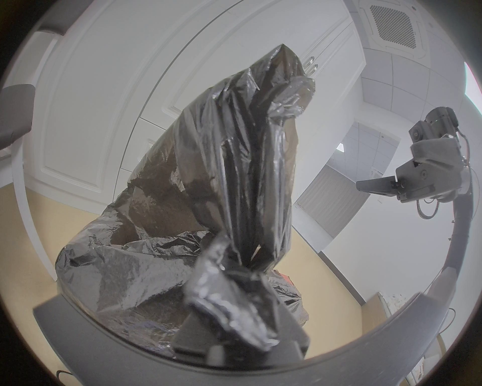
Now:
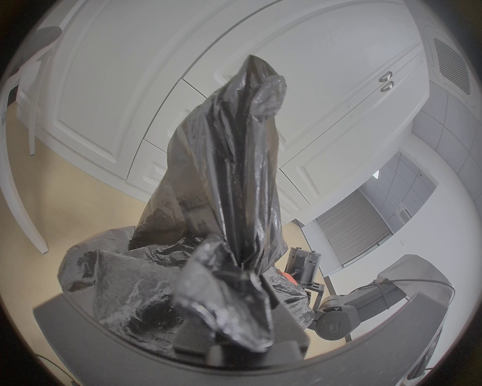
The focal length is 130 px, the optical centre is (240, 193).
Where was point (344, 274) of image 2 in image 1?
[335, 244]
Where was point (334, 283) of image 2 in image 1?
[329, 257]
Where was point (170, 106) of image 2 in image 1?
[136, 139]
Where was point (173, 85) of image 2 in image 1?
[134, 123]
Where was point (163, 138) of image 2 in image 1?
[135, 163]
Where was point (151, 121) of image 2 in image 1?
[124, 152]
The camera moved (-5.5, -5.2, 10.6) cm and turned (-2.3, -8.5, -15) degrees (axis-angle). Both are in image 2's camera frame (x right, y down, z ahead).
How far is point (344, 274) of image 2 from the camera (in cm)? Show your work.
Same point in image 1: (335, 244)
Lens distortion: too large to triangulate
Depth by eye ≈ 138.1 cm
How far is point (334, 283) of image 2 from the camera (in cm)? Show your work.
Same point in image 1: (329, 257)
Lens distortion: too large to triangulate
Depth by eye ≈ 140.2 cm
